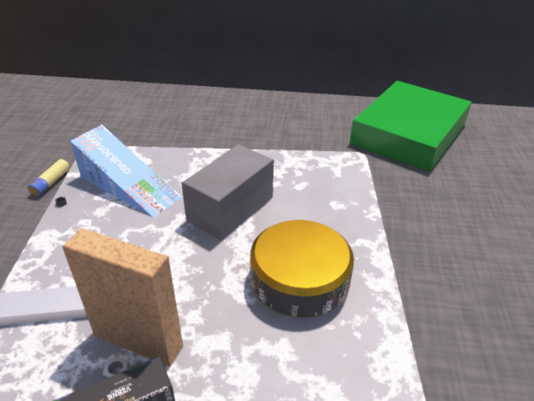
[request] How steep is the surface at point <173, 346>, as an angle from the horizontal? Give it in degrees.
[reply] 90 deg
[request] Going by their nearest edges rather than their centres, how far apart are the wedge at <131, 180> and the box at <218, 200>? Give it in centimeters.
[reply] 3 cm
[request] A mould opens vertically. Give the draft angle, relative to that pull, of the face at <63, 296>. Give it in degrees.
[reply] 90 deg
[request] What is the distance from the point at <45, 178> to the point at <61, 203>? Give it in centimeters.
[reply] 4 cm
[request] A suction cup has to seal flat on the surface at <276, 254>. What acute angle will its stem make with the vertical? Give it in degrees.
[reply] 0 deg
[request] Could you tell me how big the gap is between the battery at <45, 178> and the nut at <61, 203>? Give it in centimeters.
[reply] 2 cm
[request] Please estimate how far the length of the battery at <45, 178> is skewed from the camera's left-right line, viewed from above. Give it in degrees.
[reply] 72 deg
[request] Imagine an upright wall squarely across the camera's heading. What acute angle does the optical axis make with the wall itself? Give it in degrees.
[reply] 51 deg
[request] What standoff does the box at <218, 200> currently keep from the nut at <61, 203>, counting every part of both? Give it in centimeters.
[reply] 13 cm
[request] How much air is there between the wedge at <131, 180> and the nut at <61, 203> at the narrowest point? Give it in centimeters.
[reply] 3 cm
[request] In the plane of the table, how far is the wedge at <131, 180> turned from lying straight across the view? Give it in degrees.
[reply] 35 deg
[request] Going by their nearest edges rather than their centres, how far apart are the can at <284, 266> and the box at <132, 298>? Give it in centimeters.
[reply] 7 cm
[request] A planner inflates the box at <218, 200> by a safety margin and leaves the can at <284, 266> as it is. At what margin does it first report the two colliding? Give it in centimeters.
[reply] 4 cm
